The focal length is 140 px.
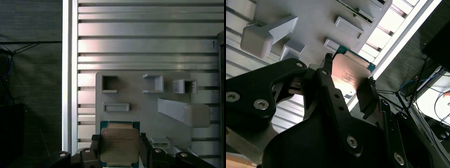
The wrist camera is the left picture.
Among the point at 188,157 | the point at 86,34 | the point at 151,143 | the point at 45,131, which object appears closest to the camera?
the point at 188,157

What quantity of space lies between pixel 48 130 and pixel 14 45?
752 millimetres

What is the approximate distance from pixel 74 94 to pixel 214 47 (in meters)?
0.348

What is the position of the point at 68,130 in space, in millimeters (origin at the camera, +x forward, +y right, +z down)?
(321, -99, 105)

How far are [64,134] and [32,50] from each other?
113.7cm

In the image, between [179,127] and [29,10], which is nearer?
[179,127]

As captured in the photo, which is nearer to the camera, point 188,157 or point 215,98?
point 188,157

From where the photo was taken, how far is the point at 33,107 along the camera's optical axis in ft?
3.845

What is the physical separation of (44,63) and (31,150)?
74.1cm

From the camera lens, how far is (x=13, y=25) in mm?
1217

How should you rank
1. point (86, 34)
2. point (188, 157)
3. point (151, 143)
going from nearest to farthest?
point (188, 157), point (151, 143), point (86, 34)

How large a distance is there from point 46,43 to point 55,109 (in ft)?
1.880

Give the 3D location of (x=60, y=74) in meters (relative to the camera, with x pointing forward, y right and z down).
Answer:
(1.186, -0.433, -0.092)

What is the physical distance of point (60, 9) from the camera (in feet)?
3.971

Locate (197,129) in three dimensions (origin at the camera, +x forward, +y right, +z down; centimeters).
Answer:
(32.0, 19.9, 10.3)

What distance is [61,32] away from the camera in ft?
3.950

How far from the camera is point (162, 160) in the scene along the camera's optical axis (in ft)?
0.318

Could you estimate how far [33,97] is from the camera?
1178mm

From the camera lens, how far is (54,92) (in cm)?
117.9

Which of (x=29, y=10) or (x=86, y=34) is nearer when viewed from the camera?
(x=86, y=34)

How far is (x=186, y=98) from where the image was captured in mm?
316

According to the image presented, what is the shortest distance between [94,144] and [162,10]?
336mm

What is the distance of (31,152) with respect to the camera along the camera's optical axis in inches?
45.60
